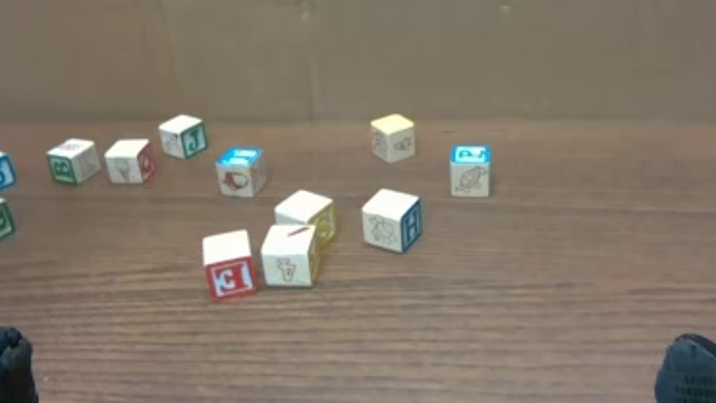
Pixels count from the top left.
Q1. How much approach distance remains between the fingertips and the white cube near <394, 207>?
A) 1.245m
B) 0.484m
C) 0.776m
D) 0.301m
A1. D) 0.301m

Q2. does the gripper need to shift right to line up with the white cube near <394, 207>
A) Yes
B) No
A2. A) Yes

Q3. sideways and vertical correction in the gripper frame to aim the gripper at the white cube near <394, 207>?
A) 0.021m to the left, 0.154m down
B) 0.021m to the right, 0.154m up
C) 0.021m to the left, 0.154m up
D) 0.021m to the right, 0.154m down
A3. D) 0.021m to the right, 0.154m down

